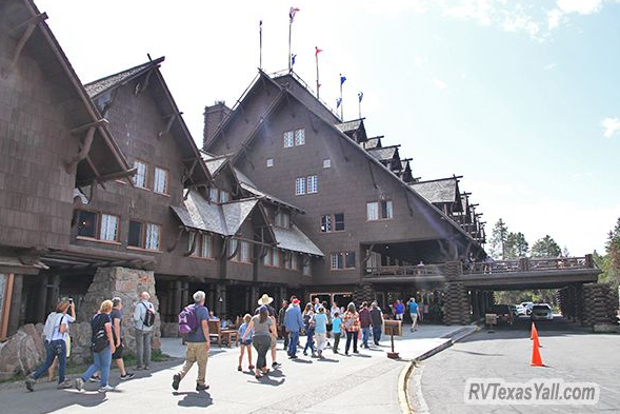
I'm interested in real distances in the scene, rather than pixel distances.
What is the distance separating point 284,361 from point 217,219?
12685 mm

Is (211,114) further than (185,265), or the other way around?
(211,114)

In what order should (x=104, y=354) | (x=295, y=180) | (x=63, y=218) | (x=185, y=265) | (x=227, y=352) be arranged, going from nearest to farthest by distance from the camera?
(x=104, y=354), (x=63, y=218), (x=227, y=352), (x=185, y=265), (x=295, y=180)

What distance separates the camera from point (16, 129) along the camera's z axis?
40.3ft

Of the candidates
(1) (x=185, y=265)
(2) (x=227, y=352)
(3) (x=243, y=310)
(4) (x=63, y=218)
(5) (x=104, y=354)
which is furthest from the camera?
(3) (x=243, y=310)

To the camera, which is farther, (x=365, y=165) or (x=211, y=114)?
(x=211, y=114)

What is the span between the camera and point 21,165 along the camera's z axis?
483 inches

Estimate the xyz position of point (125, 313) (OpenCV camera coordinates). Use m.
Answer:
(-5.20, 3.00, 13.59)

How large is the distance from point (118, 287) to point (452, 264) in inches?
917

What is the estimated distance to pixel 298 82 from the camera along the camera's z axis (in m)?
41.9

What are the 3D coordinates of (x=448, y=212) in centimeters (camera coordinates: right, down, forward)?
(982, 37, 3401)

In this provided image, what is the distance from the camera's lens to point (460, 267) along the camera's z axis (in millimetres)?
31311

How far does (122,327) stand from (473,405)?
952 centimetres

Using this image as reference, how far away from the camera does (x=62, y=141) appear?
531 inches

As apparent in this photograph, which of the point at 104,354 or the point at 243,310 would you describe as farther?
the point at 243,310

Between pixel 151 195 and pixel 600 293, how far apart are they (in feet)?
81.4

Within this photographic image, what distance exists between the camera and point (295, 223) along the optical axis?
36.4 meters

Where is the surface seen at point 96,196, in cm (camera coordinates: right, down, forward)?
(-857, -42, 1929)

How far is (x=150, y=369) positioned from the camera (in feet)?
39.0

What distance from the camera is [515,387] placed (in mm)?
10141

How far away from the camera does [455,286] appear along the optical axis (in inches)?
1224

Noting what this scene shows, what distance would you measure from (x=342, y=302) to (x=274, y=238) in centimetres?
1161

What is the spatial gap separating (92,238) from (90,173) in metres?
4.66
